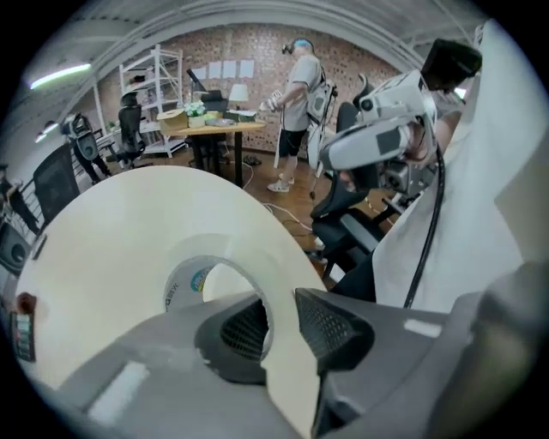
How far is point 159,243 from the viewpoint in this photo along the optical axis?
0.565ft

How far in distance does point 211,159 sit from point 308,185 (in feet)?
4.95

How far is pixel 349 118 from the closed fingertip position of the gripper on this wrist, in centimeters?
59.1

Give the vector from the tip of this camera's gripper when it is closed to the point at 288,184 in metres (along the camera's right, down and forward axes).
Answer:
(0.124, -0.513, 1.451)

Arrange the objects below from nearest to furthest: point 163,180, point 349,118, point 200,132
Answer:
point 163,180 < point 349,118 < point 200,132

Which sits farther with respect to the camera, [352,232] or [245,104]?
[245,104]

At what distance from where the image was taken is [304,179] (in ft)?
5.95

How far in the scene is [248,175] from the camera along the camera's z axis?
1713mm

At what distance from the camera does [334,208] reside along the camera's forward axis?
0.62m

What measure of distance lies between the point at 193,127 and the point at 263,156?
5.294ft

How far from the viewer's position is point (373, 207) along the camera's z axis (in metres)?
1.57

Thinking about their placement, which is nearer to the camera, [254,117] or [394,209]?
[394,209]

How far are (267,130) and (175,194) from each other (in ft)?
7.90

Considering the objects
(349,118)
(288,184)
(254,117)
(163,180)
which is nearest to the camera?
(163,180)

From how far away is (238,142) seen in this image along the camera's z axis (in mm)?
1119

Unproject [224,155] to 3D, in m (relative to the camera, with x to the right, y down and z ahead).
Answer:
(-0.949, -1.174, 2.048)

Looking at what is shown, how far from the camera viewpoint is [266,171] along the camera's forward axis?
1.84 m

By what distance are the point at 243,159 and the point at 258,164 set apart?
0.928ft

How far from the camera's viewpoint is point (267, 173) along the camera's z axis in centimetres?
180.9

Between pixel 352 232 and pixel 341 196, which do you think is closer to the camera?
pixel 352 232

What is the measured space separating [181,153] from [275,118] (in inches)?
72.82

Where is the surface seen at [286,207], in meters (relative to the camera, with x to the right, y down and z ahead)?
(0.086, -0.147, 1.356)

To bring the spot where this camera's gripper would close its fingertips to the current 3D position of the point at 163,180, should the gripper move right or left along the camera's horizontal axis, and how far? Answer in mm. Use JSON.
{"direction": "left", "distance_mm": 318}

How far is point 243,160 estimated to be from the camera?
6.516 feet

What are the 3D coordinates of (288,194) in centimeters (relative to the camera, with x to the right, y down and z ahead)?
(12.8, -33.2, 152.9)

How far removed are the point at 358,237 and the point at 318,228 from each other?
281 mm
